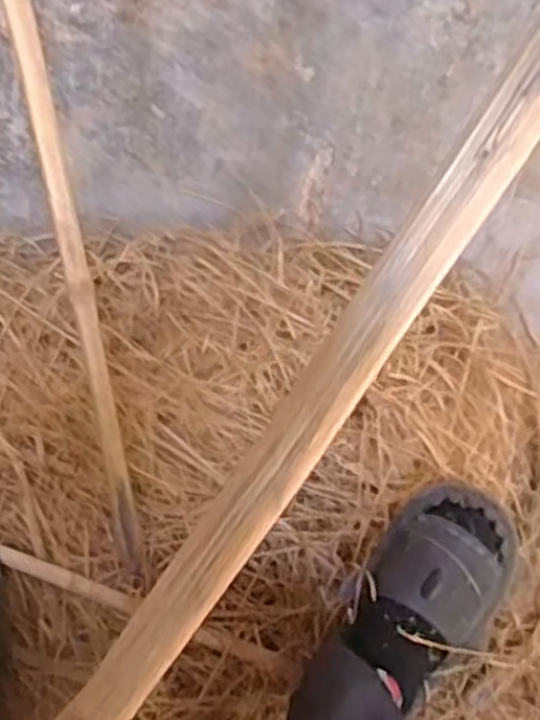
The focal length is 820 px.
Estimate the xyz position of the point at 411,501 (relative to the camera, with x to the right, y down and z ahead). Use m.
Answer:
(0.145, 0.150, 0.856)

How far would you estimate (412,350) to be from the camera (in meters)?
0.903

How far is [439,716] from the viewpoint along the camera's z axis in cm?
84.7

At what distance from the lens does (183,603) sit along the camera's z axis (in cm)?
27.3

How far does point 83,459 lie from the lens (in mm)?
900

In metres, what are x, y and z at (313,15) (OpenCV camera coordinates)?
(0.036, -0.306, 0.777)

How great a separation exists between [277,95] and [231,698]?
2.010 ft

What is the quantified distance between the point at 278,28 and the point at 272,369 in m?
0.331

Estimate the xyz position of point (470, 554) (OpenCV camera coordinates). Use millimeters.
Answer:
(189, 187, 787)

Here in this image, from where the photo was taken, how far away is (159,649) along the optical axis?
0.900ft

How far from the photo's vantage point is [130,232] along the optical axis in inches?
36.94

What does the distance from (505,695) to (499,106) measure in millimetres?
771

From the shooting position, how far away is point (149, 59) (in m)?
0.791

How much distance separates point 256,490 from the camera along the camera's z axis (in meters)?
0.267

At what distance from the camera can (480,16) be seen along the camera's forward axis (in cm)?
78.1

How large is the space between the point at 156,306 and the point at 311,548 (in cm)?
32.2
